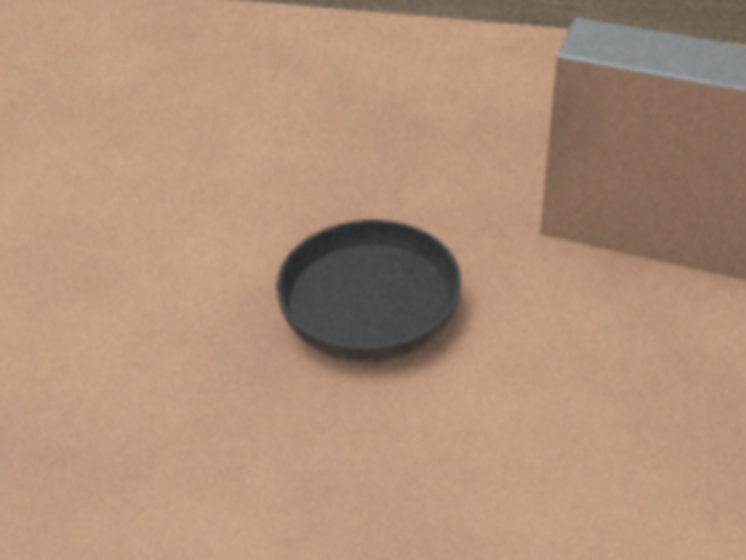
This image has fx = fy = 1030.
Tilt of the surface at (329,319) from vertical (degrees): 90
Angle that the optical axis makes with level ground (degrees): 44
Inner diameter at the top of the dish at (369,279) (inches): 2.6
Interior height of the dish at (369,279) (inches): 0.4
